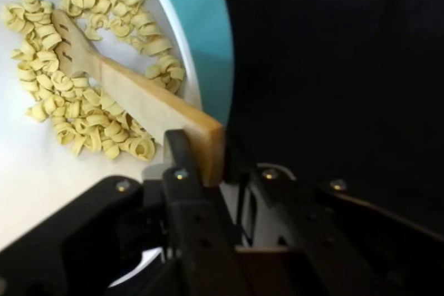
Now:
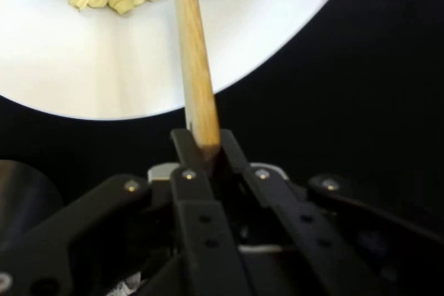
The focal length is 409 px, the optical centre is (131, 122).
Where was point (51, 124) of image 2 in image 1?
hidden
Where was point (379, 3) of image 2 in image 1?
[384, 165]
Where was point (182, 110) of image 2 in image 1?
hidden
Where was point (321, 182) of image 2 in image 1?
on the gripper
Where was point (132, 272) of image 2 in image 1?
on the gripper
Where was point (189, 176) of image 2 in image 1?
on the gripper
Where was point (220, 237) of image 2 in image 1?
on the gripper
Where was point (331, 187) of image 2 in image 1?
on the gripper
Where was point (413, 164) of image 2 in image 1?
out of view
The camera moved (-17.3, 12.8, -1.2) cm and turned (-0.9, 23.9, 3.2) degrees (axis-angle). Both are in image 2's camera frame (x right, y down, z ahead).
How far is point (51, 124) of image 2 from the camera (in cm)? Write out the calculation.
Match in image 1: hidden, so can't triangulate
Depth by eye ≈ 44.4 cm
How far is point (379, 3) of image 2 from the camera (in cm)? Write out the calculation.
Match in image 1: (384, 165)
Lens distortion: small
Corrected for the turn = (384, 165) rotated by (0.9, -23.9, -3.2) degrees = (189, 145)
Parallax in x = 189 - 379 = -190 px
Pixels from centre = 189 - 131 = 58 px
Depth = (focal length · move right - pixels from centre · move ahead) / parallax = (409 · (-17.3) - 58 · (-1.2)) / (-190) = (-7075.7 - (-69.6)) / (-190) = -7006.1 / (-190) = 36.9 cm
